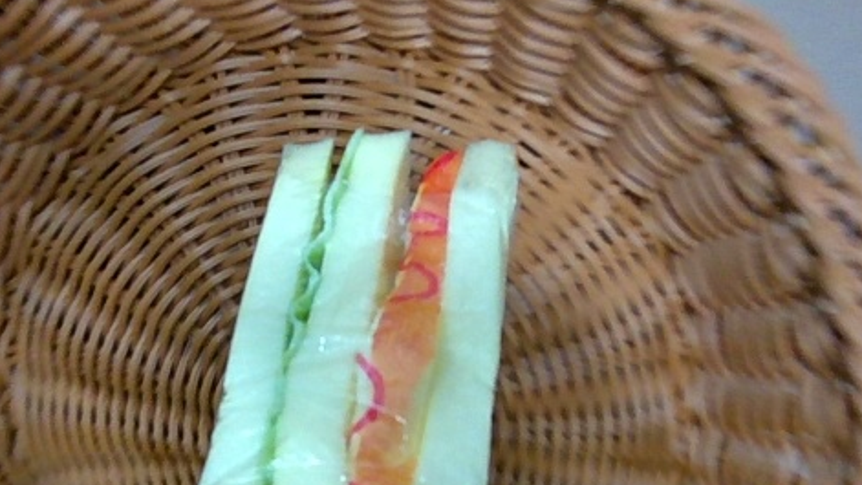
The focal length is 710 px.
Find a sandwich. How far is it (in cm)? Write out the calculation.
Location: (363, 454)
Opposite edges: (215, 427), (487, 455)
Size in pixels = sqrt((487 - 215)^2 + (455 - 427)^2) = 273 px
True size: about 4.7 cm
Depth = focal length * true size / size in pixels = 710 * 4.7 / 273 = 12.2 cm
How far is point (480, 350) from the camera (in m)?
0.127
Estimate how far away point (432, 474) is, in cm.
11.5
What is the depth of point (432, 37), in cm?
18.7
